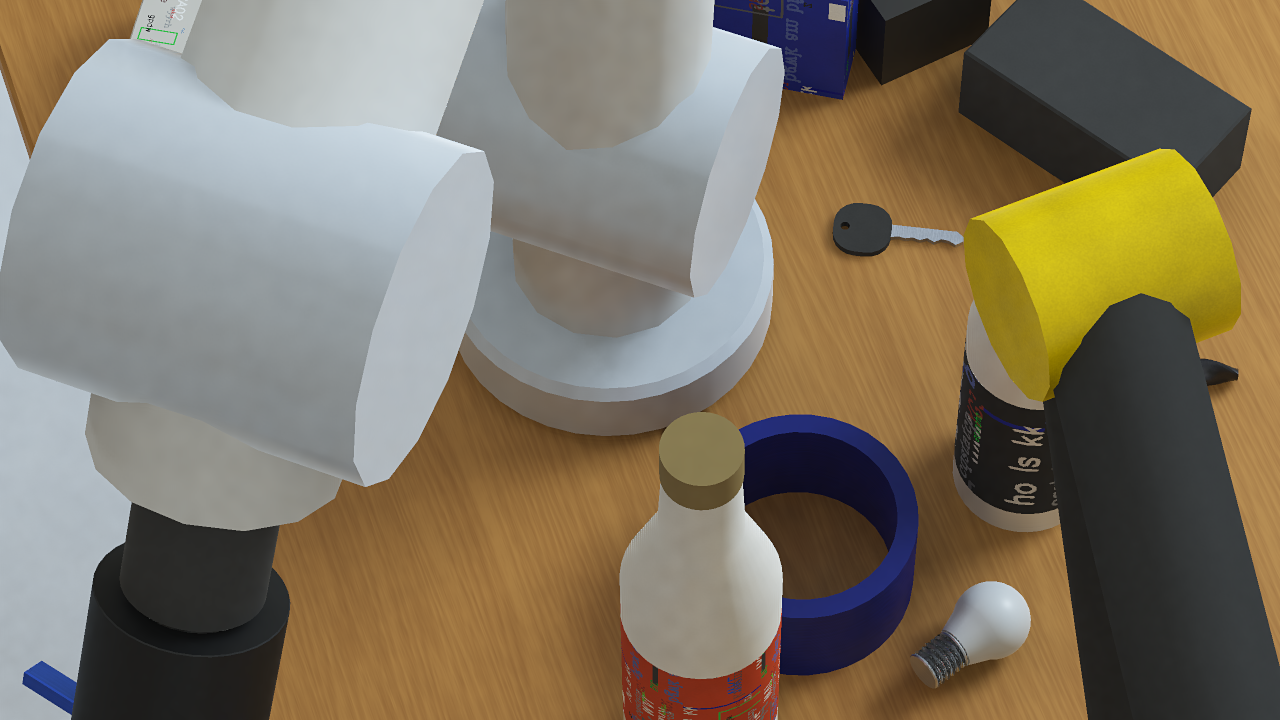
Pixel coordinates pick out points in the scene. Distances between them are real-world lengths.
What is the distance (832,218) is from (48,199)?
0.65 m

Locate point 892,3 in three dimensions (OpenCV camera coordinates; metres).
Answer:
(0.107, -0.151, 1.830)

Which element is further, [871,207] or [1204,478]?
[871,207]

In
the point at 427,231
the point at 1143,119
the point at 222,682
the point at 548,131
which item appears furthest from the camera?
the point at 1143,119

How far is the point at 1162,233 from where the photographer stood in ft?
4.32

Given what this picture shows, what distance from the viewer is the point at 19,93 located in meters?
1.87

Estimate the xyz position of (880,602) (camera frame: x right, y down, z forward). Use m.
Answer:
(0.094, 0.095, 1.688)

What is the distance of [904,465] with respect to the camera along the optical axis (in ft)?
5.79

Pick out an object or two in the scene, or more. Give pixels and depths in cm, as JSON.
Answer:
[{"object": "key", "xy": [879, 231], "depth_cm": 182.2}, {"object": "bulb", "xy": [975, 632], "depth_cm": 169.5}]

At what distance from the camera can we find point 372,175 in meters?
1.23

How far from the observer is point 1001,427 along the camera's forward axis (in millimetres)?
1685

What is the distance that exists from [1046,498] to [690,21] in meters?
0.26

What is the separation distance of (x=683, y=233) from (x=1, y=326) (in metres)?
0.45

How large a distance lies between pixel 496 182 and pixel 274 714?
23.1 cm

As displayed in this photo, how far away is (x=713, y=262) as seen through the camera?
1.70 metres

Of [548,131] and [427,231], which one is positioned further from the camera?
[548,131]

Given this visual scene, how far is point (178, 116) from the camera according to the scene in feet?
4.05

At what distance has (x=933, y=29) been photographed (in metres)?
1.85
